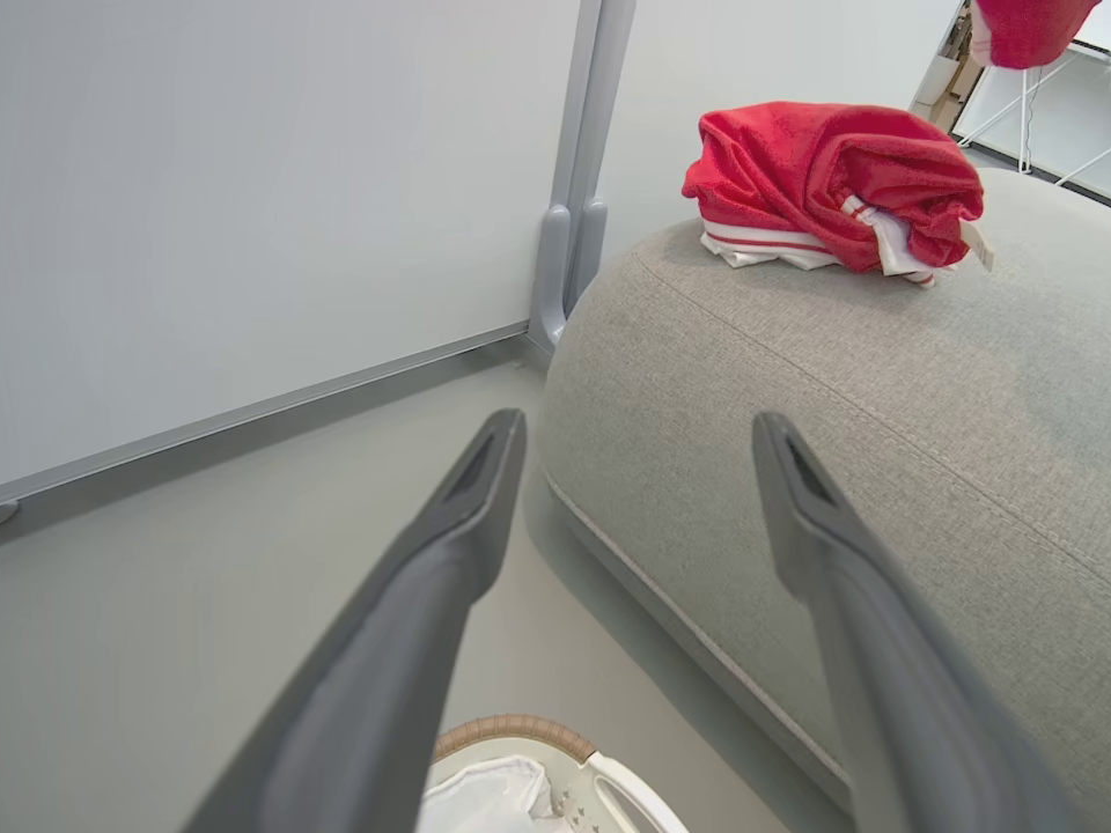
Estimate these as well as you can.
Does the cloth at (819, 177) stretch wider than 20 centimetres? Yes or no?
no

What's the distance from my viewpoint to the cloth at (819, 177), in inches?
14 inches

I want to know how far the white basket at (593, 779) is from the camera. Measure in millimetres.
307 millimetres

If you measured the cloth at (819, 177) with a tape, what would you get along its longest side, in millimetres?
187 millimetres

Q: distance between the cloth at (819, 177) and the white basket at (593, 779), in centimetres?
38 centimetres

